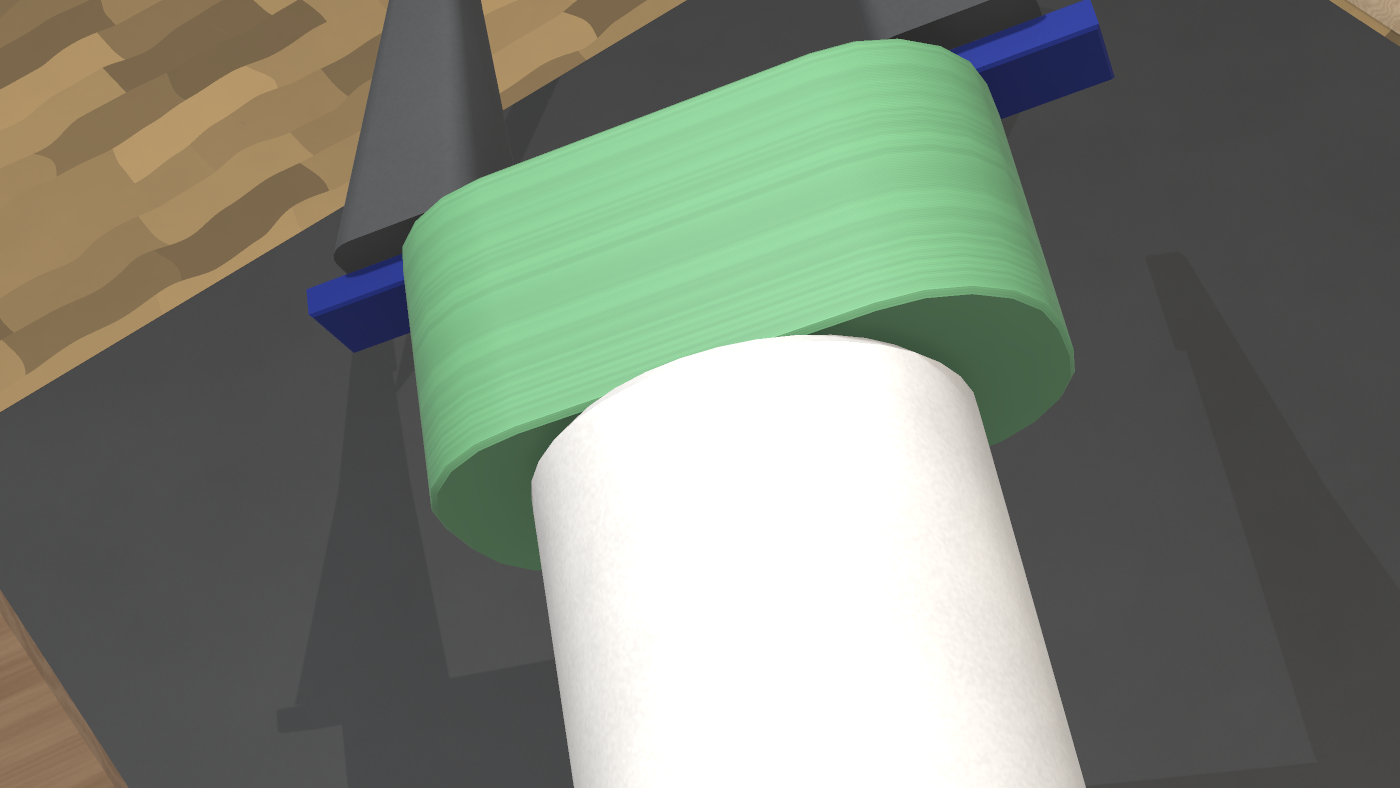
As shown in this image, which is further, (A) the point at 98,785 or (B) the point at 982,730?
(A) the point at 98,785

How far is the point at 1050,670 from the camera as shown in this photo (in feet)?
0.84

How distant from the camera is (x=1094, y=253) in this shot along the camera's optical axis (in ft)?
1.89

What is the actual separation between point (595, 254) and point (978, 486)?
0.07 meters

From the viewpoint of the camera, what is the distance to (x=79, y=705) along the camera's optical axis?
1.633ft

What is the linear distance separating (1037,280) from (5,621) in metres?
0.21

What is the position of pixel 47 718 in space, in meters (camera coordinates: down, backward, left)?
(0.066, -0.389, 0.132)

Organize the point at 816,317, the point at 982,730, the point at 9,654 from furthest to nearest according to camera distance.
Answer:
the point at 9,654
the point at 816,317
the point at 982,730

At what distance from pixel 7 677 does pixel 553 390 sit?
162 millimetres

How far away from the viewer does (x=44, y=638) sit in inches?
20.06

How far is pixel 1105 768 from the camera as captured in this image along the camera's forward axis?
1.576 ft

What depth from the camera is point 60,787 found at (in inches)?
16.12

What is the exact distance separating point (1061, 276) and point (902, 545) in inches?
13.49

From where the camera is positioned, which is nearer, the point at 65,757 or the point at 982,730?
the point at 982,730

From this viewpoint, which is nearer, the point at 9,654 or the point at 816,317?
the point at 816,317

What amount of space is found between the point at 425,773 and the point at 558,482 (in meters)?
0.24

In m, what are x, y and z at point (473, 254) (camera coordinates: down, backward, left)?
(-0.021, -0.286, 0.034)

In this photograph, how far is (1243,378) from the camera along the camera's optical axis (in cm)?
54.8

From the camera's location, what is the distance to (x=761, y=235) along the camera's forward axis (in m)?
0.27

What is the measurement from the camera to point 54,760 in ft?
1.31

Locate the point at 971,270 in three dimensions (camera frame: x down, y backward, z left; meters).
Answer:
(-0.017, -0.260, -0.037)

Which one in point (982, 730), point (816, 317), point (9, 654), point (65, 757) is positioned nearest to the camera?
point (982, 730)

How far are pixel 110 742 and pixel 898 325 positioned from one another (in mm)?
306
